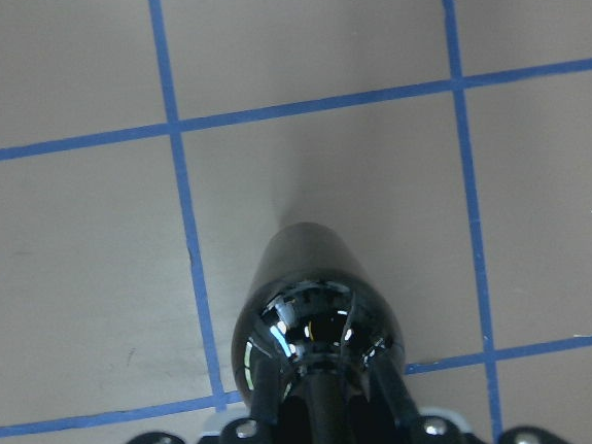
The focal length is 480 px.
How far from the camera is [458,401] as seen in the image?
1.412 feet

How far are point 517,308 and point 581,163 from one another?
5.40 inches

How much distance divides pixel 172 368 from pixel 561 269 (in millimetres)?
353

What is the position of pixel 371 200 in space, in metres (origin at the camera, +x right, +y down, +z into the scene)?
(0.065, -0.019, 0.411)

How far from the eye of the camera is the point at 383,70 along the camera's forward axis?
400mm

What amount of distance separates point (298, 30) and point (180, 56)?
100mm

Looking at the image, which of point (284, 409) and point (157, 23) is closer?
point (284, 409)

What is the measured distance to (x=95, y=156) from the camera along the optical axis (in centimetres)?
40.0

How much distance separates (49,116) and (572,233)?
460 millimetres

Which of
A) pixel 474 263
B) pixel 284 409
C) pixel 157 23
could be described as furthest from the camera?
pixel 474 263

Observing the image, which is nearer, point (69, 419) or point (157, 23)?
point (157, 23)

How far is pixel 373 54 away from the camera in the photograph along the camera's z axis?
0.40m

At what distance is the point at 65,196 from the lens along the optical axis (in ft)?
1.32

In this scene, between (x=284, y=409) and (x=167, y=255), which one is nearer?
(x=284, y=409)

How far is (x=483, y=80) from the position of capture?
403mm

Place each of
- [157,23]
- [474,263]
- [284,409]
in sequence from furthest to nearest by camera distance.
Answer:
[474,263]
[157,23]
[284,409]

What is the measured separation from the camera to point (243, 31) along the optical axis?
39.4 cm

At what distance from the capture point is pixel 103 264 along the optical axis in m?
0.41

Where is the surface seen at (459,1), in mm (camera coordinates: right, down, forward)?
(137, -184, 397)

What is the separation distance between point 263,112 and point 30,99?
0.20 meters

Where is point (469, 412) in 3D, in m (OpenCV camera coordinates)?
(0.156, 0.171, 0.432)

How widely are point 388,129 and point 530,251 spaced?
165 mm

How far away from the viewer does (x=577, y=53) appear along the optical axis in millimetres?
403
